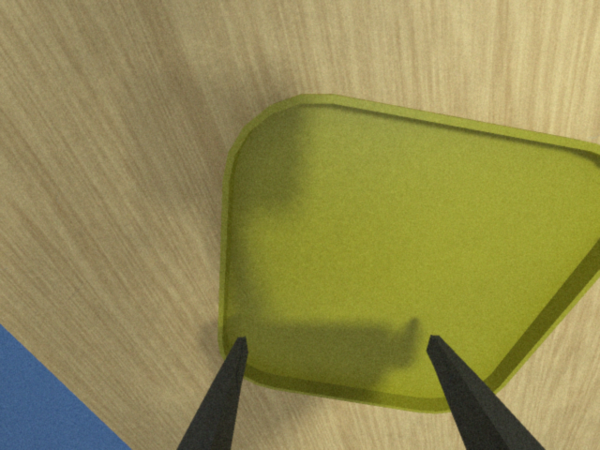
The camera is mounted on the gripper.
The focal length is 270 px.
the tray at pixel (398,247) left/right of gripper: right
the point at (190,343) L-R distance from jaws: left 9 cm
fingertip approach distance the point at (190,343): 3 cm
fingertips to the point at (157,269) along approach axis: 3 cm
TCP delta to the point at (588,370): right 16 cm, down 4 cm and forward 1 cm
